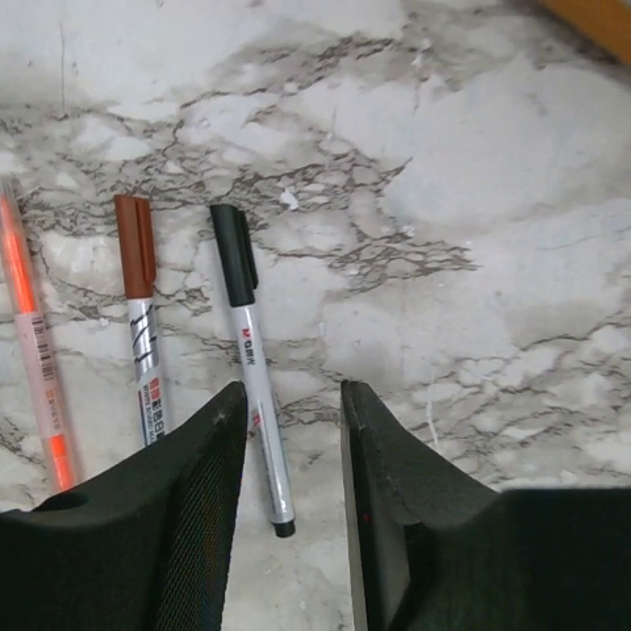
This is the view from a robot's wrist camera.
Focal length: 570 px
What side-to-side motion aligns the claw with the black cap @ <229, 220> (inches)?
Something like 1.1 inches to the left.
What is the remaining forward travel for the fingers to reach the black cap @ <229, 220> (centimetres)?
Roughly 9.7 centimetres ahead of the tips.
